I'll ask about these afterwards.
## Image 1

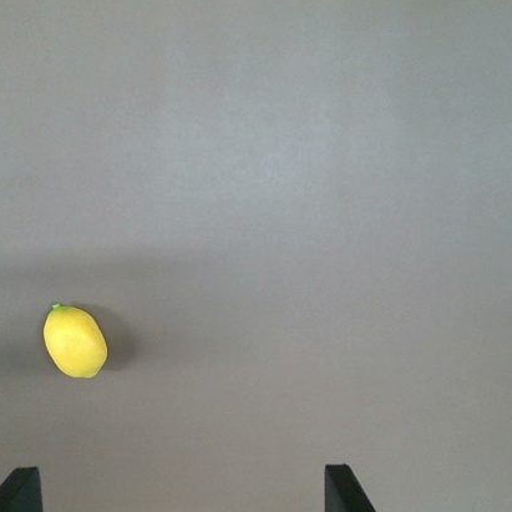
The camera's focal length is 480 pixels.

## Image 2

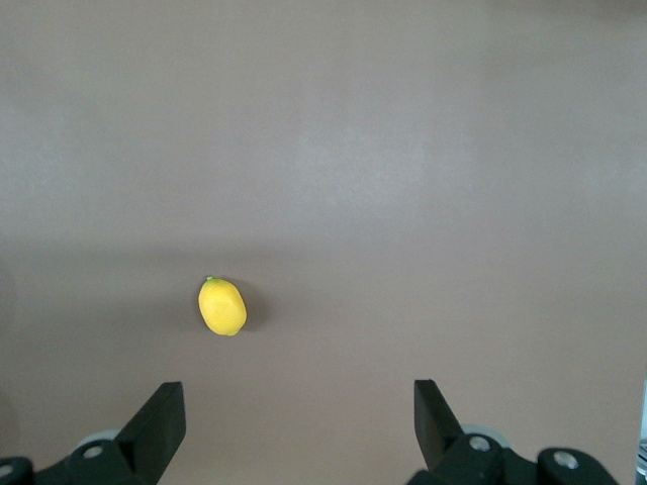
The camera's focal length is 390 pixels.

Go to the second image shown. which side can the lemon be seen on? left
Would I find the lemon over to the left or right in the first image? left
